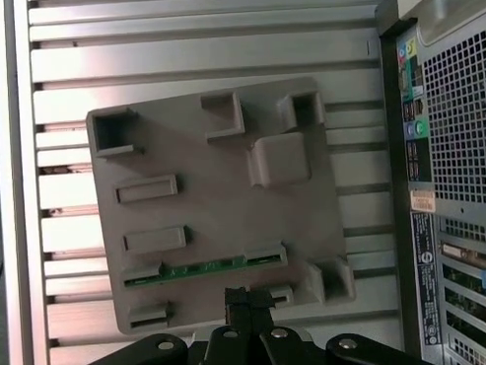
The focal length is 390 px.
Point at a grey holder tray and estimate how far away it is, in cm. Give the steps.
Location: (215, 182)
Edges: (102, 223), (335, 187)
Size in the image = sqrt((335 - 102)**2 + (223 - 187)**2) = 236 px
Real size ~ 21.6 cm
Depth = focal length * real size / size in the image = 390 * 21.6 / 236 = 35.7 cm
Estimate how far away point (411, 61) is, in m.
0.332
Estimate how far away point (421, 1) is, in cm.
28.7
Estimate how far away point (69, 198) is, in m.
0.363
